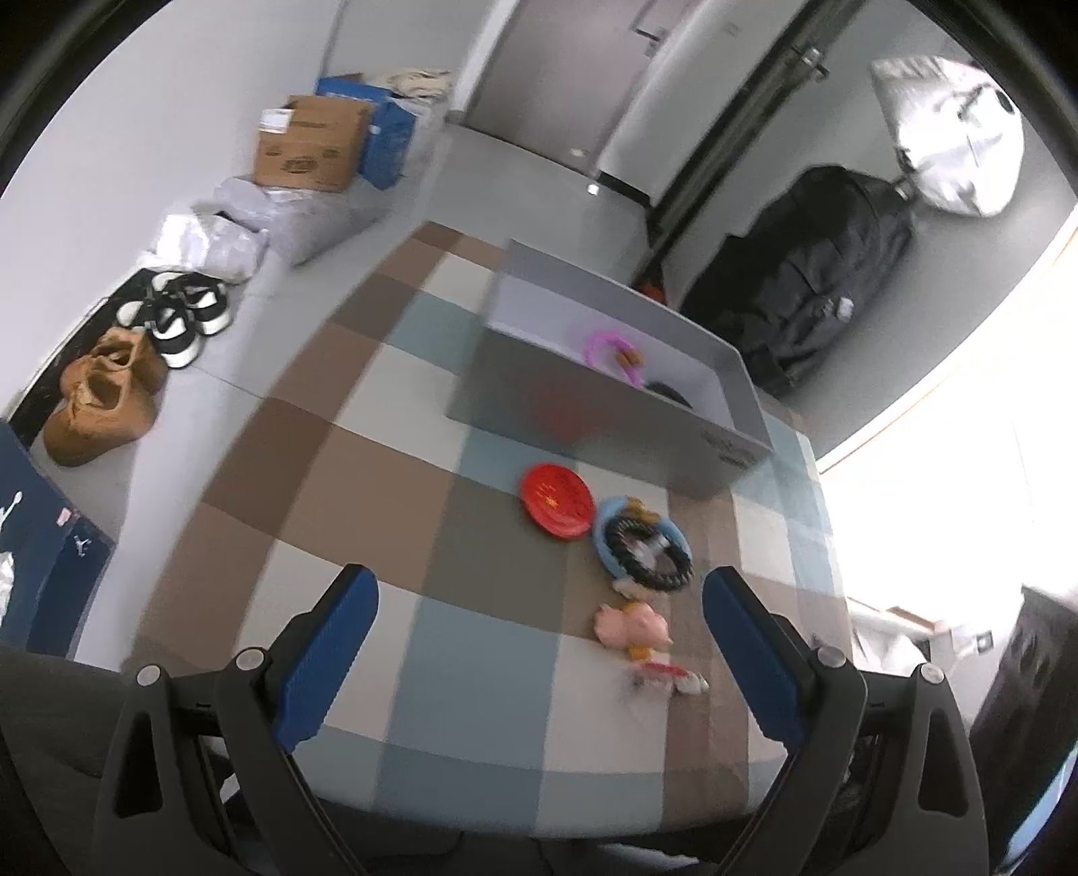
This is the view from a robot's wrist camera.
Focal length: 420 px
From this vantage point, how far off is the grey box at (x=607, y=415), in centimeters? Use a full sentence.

The estimated depth of the grey box at (x=607, y=415) from the camera is 20.0 cm.

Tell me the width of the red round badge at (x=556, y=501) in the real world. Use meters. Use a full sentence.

The physical width of the red round badge at (x=556, y=501) comes out to 0.043 m.

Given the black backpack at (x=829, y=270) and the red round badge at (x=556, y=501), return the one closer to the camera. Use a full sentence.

Of the black backpack at (x=829, y=270) and the red round badge at (x=556, y=501), the lower depth value goes to the red round badge.

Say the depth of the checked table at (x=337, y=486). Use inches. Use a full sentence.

Measured from the camera, the checked table at (x=337, y=486) is 6.5 in away.

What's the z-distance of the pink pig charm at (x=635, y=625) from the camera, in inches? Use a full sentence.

The z-distance from the camera to the pink pig charm at (x=635, y=625) is 6.6 in.

